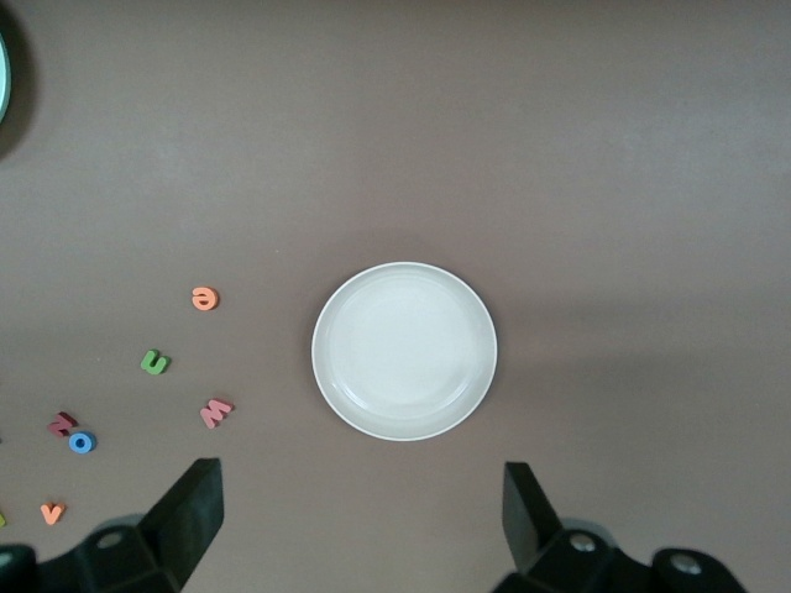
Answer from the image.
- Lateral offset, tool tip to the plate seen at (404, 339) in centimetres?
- 2.1 cm to the right
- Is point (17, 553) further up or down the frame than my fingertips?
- down
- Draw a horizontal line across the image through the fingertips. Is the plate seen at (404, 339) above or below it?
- above
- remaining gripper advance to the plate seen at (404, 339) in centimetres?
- 36.4 cm
